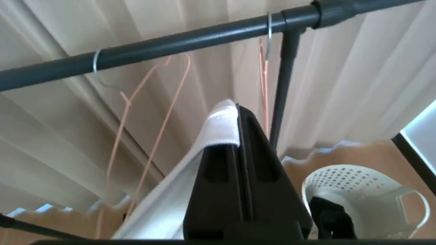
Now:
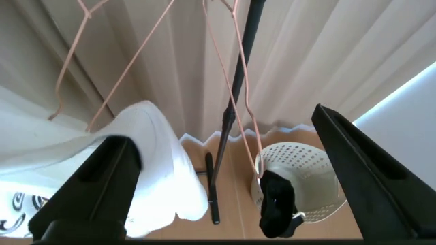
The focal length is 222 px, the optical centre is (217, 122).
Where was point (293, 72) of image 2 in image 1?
[324, 95]
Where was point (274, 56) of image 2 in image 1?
[302, 85]
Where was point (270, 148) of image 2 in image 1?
[315, 174]
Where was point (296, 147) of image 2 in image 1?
[343, 169]
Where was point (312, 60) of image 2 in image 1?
[342, 81]
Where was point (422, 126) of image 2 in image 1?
out of view
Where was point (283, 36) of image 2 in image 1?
[308, 66]
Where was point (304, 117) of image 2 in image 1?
[343, 134]
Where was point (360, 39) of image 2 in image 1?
[391, 52]
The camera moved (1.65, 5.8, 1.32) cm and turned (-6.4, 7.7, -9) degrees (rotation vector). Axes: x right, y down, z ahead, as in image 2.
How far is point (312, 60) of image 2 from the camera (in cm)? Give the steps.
Match in image 1: (342, 81)
Lens distortion: small
With the camera's turn undone = (342, 81) rotated by (6.4, -7.7, 9) degrees = (314, 76)
Shift in y = 76 - 60 = 16 px
Pixels from centre = 76 - 122 = -46 px
Depth = (focal length * move down - pixels from centre * move ahead) / shift = (222 * 5.8 - (-46) * 1.32) / 16 = (1287.6 - (-60.72)) / 16 = 1348.32 / 16 = 84.3 cm
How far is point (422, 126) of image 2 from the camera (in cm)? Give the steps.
Match in image 1: out of view, so can't triangulate
Estimated depth ≈ 101.7 cm
